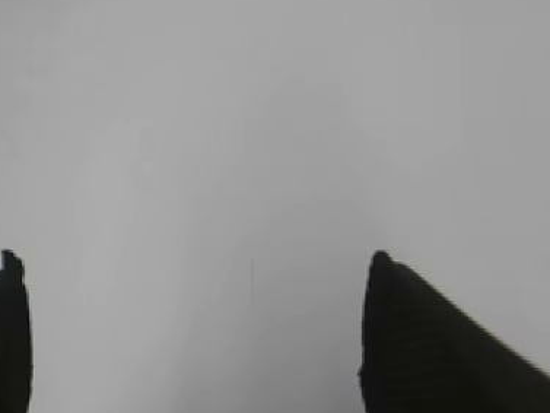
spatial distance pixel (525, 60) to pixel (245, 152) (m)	0.191
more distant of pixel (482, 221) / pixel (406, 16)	pixel (406, 16)
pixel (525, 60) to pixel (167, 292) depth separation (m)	0.105
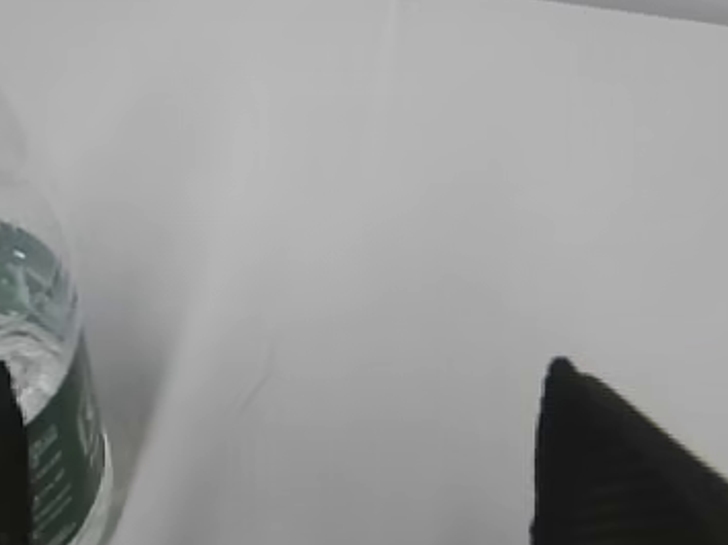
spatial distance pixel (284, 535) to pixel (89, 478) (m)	0.062
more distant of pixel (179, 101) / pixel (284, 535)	pixel (179, 101)
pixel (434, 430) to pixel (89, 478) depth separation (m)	0.070
